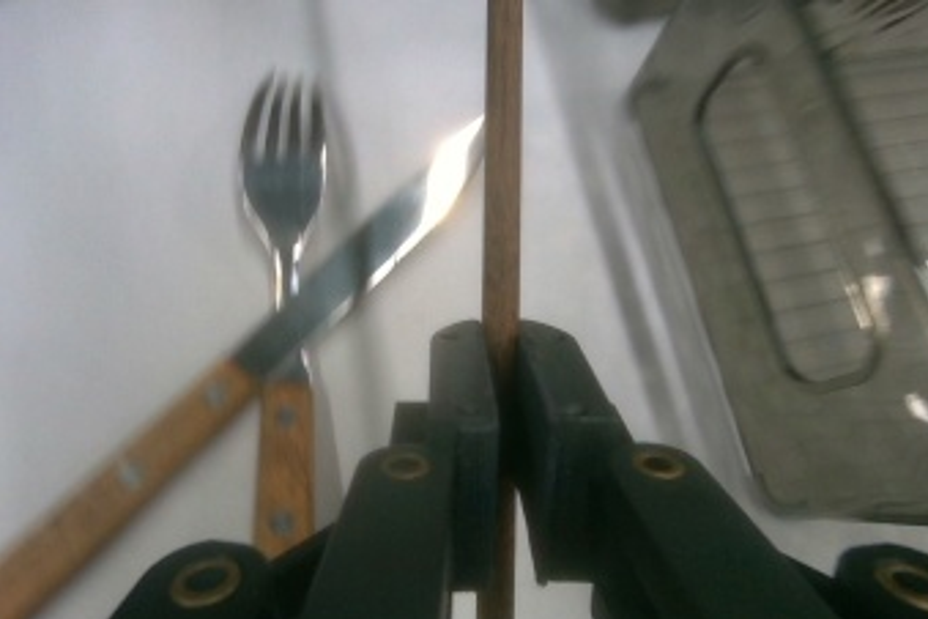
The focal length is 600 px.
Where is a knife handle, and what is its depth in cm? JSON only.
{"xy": [4, 595], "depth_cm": 13.8}
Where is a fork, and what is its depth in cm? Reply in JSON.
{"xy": [283, 141], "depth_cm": 17.4}
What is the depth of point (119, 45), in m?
0.193
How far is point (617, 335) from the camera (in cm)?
18.3
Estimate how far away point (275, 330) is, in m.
0.165
